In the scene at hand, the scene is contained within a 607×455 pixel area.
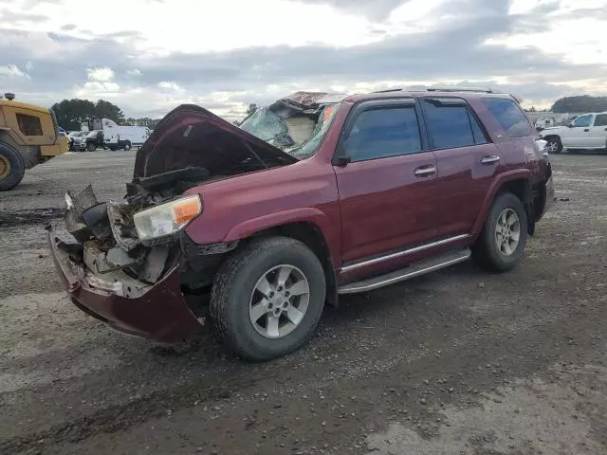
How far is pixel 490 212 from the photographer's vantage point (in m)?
5.18

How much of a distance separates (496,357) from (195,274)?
215cm

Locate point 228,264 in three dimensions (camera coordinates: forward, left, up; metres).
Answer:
(3.41, 0.49, -0.24)

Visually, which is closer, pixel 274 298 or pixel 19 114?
pixel 274 298

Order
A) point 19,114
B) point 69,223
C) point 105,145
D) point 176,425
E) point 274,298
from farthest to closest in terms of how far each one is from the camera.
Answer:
point 105,145 > point 19,114 > point 69,223 > point 274,298 > point 176,425

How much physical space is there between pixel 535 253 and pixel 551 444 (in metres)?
3.92

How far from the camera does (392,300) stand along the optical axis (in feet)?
15.7

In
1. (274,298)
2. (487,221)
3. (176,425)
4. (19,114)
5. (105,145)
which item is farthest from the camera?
(105,145)

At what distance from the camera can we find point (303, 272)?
3.66 metres

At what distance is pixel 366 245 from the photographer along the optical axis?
4113 millimetres

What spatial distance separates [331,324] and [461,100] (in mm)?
2562

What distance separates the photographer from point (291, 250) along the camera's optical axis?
11.7 ft

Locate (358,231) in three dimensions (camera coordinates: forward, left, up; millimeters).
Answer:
(4020, -420, -33)

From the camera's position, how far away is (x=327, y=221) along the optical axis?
3799 millimetres

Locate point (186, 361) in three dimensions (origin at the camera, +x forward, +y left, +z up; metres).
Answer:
(3.65, 0.82, -0.94)

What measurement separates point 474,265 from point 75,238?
13.2ft

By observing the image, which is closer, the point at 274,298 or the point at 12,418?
the point at 12,418

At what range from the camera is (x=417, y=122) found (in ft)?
15.1

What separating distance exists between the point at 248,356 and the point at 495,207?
306 centimetres

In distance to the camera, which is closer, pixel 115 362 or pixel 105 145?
pixel 115 362

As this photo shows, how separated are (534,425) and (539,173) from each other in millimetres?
3533

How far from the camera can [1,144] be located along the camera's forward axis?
12734 millimetres

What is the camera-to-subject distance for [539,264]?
18.9 feet
